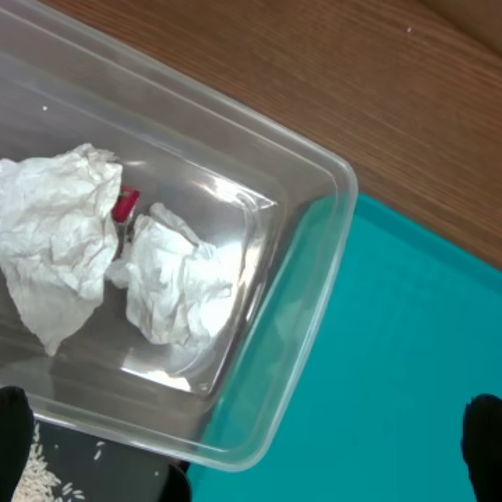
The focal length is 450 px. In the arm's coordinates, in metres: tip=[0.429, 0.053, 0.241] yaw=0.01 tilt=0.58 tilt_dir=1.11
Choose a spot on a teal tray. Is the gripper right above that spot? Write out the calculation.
Teal tray: pixel (438, 335)
Spot straight below the gripper: (154, 319)
Offset right in the image ≈ 0.250 m
Offset up in the image ≈ -0.021 m
Image right, in the arm's axes = (cos(yaw), sin(yaw)) = (cos(0.01), sin(0.01)) = (1.000, 0.010)
Image up, in the arm's axes = (-sin(yaw), cos(yaw)) = (-0.010, 1.000)
Move = offset right * image right + offset up * image up = 0.250 * (1.000, 0.010) + (-0.021) * (-0.010, 1.000) = (0.250, -0.019) m
New position = tip + move = (0.429, 0.053) + (0.250, -0.019) = (0.679, 0.034) m
Distance to move = sqrt(0.250^2 + (-0.019)^2) = 0.251 m
Lined up (within 0.02 m)? 0.251 >= 0.02, so no
